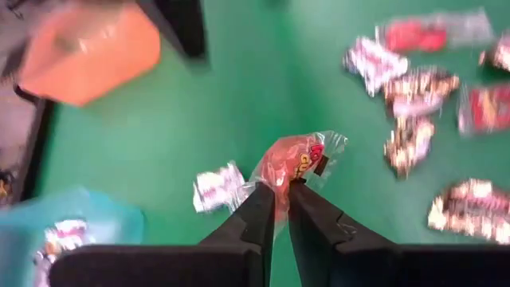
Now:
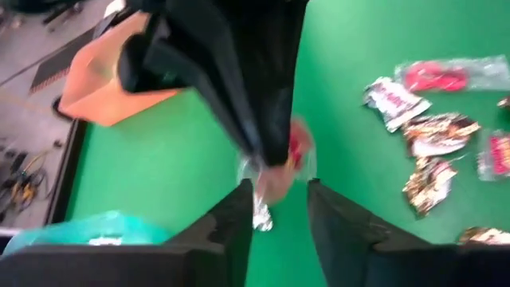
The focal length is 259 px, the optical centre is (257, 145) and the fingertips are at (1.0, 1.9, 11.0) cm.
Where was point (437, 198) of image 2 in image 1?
[417, 157]
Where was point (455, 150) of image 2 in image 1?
[435, 107]
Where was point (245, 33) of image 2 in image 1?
out of view
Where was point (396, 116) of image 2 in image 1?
[376, 76]
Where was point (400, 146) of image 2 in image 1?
[380, 106]
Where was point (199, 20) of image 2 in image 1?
out of view
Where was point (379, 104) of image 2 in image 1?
[359, 64]
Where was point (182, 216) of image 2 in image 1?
[157, 195]
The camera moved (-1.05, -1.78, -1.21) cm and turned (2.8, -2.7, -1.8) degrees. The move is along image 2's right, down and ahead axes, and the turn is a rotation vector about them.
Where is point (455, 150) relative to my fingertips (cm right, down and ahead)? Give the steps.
Match in image 1: (435, 107)
Lens distortion: small
With the camera's turn undone = (435, 107) rotated by (-2.8, 2.7, 1.8) degrees = (453, 125)
Disparity in y = 125 - 150 = -25 px
Pixels from centre = 125 - 145 = -20 px
Depth = (focal length * move down - pixels from centre * move ahead) / disparity = (259 * (-1.78) - (-20) * (-1.21)) / (-25) = (-461.02 - 24.2) / (-25) = -485.22 / (-25) = 19.4 cm
Right of the camera ≈ 15.0 cm
Down from the camera ≈ 0.3 cm
Offset = (right, down, depth) - fingertips = (15.0, 0.3, 19.4) - (1.0, 1.9, 11.0) = (14.0, -1.6, 8.4) cm
Between the fingers? no
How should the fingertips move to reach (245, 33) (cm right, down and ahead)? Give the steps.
Match in image 1: out of view, so can't triangulate
Depth ≈ 9.9 cm
Right of the camera = (x - centre x) * depth / focal length = (245 - 257) * 9.9 / 259 = -0.5 cm
Down from the camera = (y - centre y) * depth / focal length = (33 - 145) * 9.9 / 259 = -4.3 cm
Offset = (right, down, depth) - fingertips = (-0.5, -4.3, 9.9) - (1.0, 1.9, 11.0) = (-1.5, -6.2, -1.1) cm
Between the fingers? no
